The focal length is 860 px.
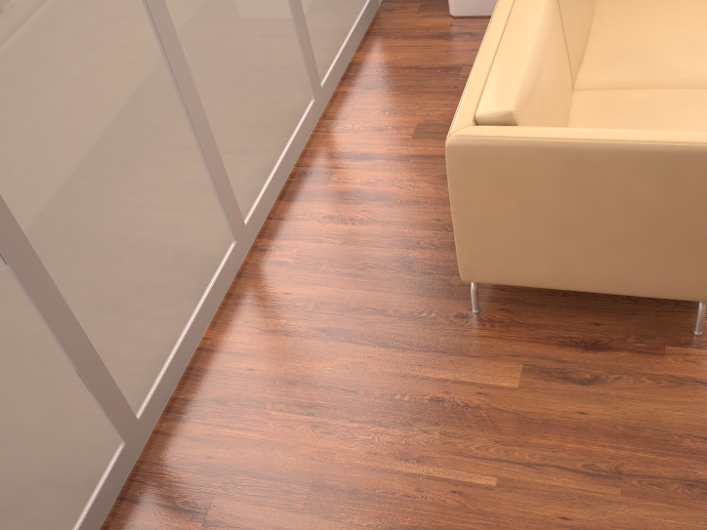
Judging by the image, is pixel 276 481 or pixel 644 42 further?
pixel 644 42

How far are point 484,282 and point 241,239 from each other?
1093 millimetres

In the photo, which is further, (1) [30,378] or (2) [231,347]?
(2) [231,347]

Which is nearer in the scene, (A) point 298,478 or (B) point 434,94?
(A) point 298,478

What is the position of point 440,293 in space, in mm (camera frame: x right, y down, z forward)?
(338, 111, 3336)

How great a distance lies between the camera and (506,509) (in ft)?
8.58

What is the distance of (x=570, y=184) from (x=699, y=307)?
0.67 meters

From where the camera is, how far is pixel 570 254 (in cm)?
288

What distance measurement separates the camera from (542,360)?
3009mm

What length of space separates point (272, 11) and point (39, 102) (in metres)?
1.57

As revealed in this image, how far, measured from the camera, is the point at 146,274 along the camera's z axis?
2.99 metres

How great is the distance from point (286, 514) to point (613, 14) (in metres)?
2.53

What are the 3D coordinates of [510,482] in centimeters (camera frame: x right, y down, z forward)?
(50, 69, 268)

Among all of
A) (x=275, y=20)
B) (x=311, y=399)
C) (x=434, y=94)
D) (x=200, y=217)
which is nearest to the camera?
(x=311, y=399)

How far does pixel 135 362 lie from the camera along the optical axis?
116 inches

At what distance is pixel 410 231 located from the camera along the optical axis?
11.9ft

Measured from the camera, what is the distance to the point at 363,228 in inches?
145

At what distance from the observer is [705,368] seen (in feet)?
9.39

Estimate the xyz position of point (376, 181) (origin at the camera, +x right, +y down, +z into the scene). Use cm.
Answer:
(10, -37, 392)

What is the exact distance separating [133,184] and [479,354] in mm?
1334

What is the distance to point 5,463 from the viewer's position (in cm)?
238

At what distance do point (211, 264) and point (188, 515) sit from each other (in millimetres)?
1033

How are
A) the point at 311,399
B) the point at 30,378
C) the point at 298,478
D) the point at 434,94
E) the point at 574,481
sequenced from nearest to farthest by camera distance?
the point at 30,378
the point at 574,481
the point at 298,478
the point at 311,399
the point at 434,94
